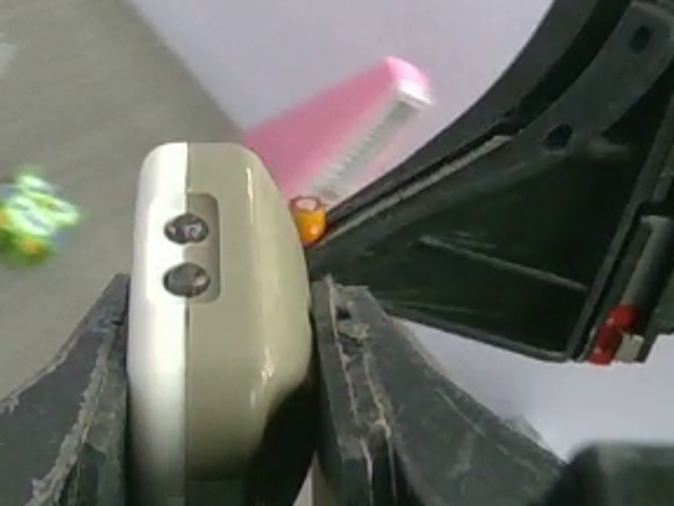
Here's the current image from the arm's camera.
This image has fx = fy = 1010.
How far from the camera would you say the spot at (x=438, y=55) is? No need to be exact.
89cm
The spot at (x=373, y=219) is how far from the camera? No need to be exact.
28cm
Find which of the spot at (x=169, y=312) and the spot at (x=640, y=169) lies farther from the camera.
The spot at (x=640, y=169)
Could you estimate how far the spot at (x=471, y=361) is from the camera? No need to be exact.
97cm
